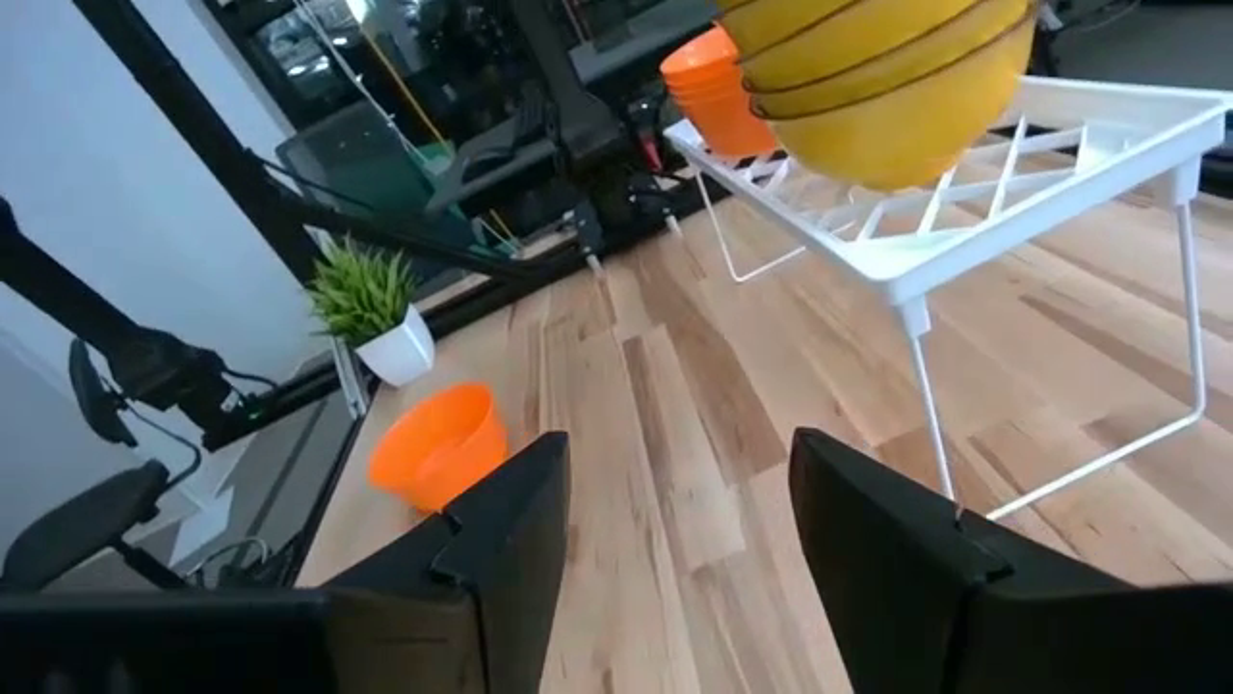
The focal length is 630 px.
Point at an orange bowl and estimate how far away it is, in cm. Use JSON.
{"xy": [444, 432], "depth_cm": 56.2}
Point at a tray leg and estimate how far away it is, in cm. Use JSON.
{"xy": [1191, 417], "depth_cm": 29.1}
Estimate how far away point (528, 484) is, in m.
0.082
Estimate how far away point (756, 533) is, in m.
0.351
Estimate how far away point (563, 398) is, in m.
0.560
